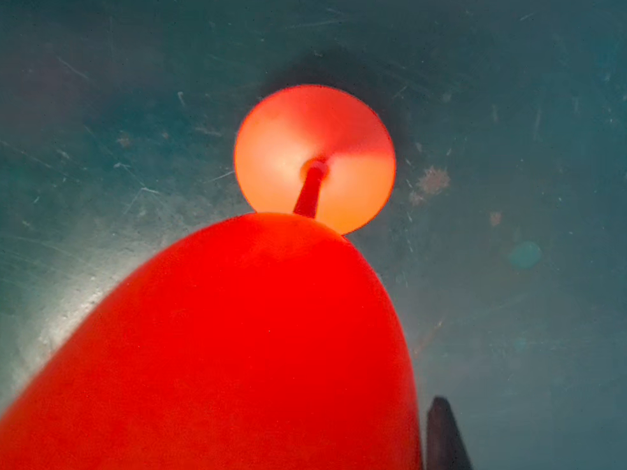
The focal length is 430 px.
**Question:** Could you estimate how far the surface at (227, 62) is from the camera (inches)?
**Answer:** 8.0

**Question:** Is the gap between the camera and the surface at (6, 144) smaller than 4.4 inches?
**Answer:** No

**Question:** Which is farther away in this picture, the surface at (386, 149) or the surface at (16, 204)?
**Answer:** surface at (16, 204)

